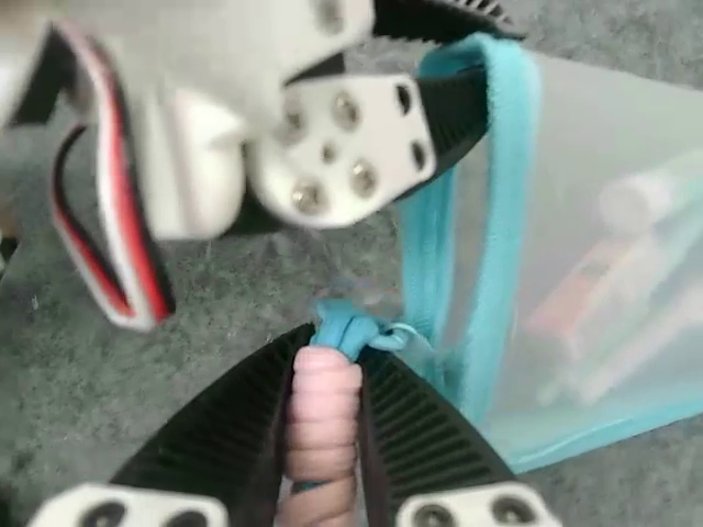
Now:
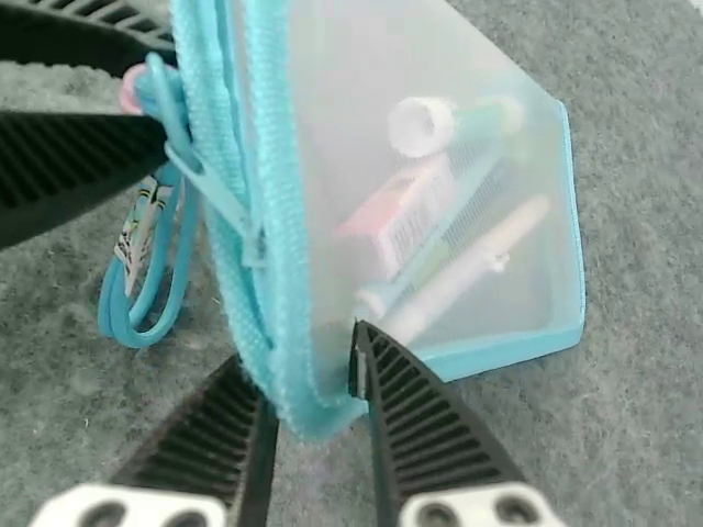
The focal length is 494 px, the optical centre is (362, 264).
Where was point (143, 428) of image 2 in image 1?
hidden
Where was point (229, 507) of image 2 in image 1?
on the gripper
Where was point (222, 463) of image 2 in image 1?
on the gripper
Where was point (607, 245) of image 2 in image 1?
out of view
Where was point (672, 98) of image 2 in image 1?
out of view
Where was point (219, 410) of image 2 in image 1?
on the gripper
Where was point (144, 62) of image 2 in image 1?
moved
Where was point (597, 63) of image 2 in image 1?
out of view
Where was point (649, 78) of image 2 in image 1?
out of view
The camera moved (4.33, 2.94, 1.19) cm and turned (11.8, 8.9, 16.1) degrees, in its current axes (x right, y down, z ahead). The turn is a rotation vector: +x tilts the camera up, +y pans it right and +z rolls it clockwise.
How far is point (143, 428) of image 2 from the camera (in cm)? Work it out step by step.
Match in image 1: hidden, so can't triangulate
Depth by eye ≈ 18.0 cm
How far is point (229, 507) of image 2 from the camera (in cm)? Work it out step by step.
Match in image 1: it moves with the camera, so can't triangulate
Depth by eye ≈ 7.5 cm
